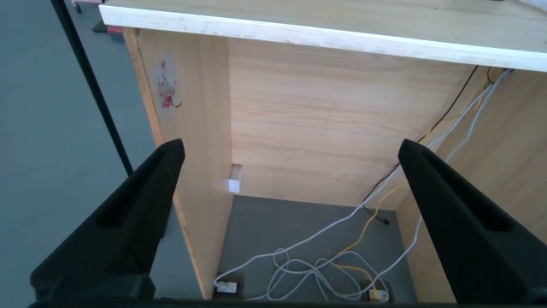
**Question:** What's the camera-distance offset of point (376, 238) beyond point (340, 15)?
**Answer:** Around 930 mm.

